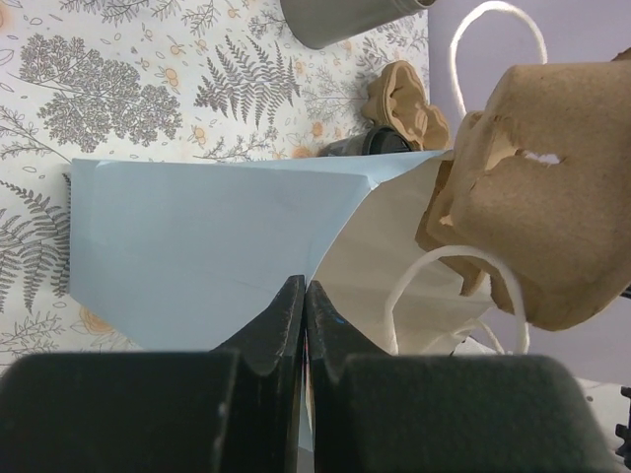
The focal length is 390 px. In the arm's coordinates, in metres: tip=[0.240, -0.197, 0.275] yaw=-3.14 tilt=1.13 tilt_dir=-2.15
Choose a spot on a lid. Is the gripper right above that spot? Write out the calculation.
Lid: at (382, 140)
Going straight down, the gripper lands at: (270, 282)
Offset right in the picture: about 0.292 m
Offset up in the picture: about 0.132 m
Picture right, in the arm's axes = (cos(yaw), sin(yaw)) = (cos(-3.14), sin(-3.14)) = (-1.000, -0.002)
Picture up, in the arm's axes = (-sin(yaw), cos(yaw)) = (0.002, -1.000)
Move = offset right * picture right + offset up * picture up = 0.292 * (-1.000, -0.002) + 0.132 * (0.002, -1.000) = (-0.292, -0.133) m
Target = tip + move = (0.240, -0.197) + (-0.292, -0.133) = (-0.052, -0.330) m
Distance to move = sqrt((-0.292)^2 + (-0.133)^2) = 0.321 m
Lined up (within 0.02 m)? 0.321 >= 0.02, so no
